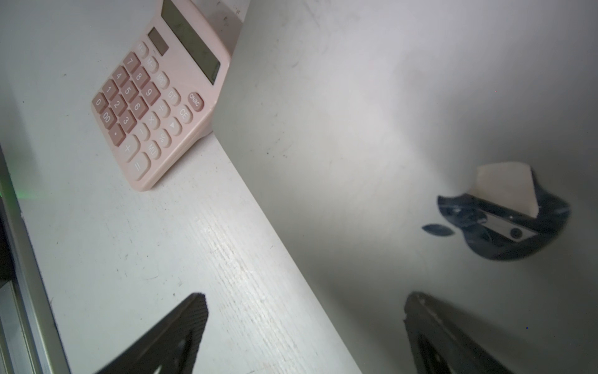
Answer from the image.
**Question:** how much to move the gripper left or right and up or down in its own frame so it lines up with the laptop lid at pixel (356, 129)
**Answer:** right by 0.025 metres / up by 0.066 metres

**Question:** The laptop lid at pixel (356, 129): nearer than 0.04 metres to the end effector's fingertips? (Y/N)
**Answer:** N

